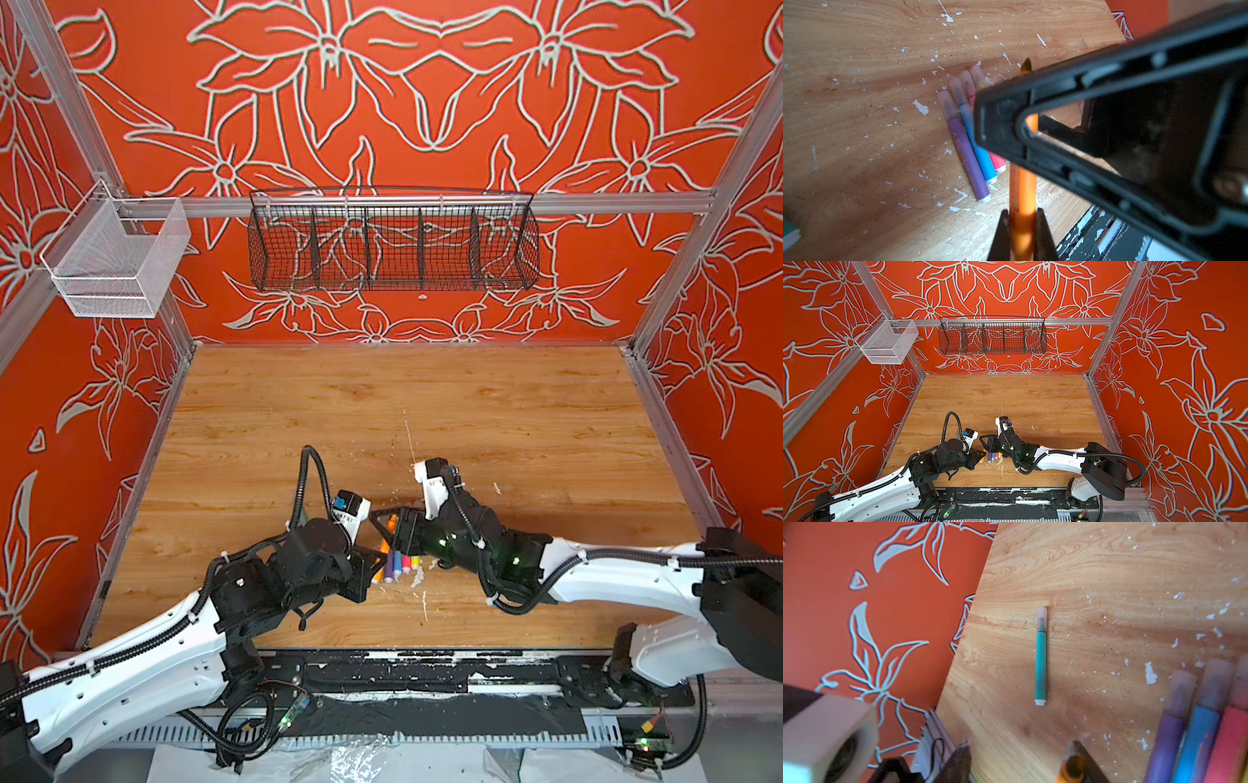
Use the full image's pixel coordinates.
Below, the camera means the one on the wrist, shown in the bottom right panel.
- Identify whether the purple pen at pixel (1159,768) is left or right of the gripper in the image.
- Right.
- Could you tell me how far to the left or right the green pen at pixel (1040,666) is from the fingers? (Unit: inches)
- Right by 1.3 inches.
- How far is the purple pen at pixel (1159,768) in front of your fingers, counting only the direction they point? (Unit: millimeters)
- 37 millimeters.
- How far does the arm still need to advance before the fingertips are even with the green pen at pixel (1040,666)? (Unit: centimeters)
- 17.9 centimeters.
